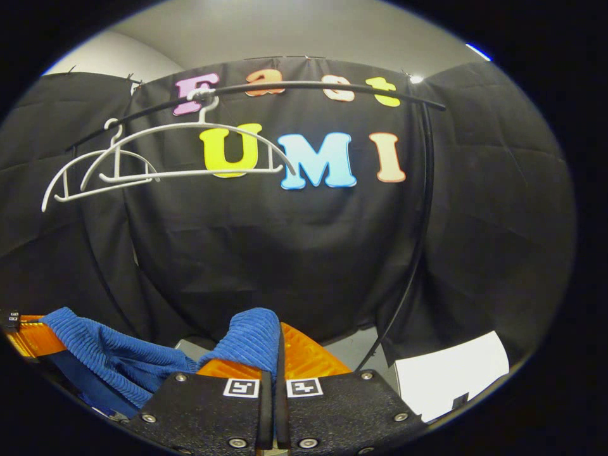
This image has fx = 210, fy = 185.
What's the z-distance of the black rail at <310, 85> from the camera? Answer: The camera is 246 millimetres from the black rail at <310, 85>.
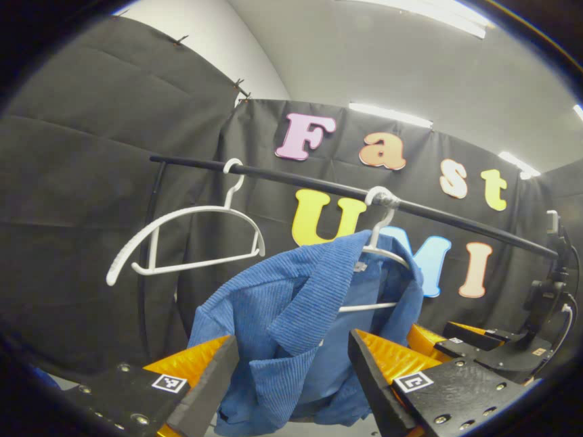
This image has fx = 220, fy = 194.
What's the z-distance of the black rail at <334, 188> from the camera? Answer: The camera is 310 millimetres from the black rail at <334, 188>.
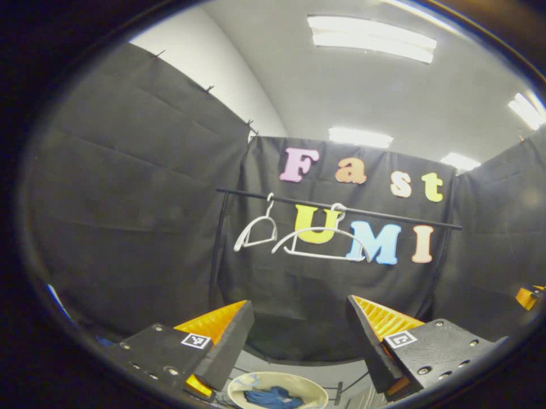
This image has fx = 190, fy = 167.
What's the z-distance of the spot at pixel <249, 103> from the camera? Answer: The camera is 1934 millimetres from the spot at pixel <249, 103>.
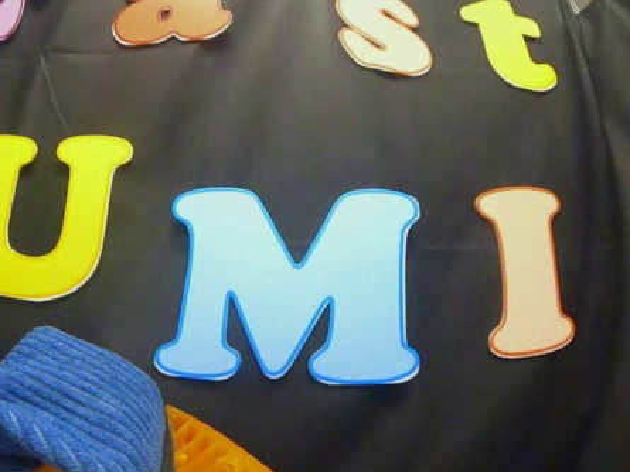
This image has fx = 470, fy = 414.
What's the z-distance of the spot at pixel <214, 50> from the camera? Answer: The camera is 737 millimetres from the spot at pixel <214, 50>.
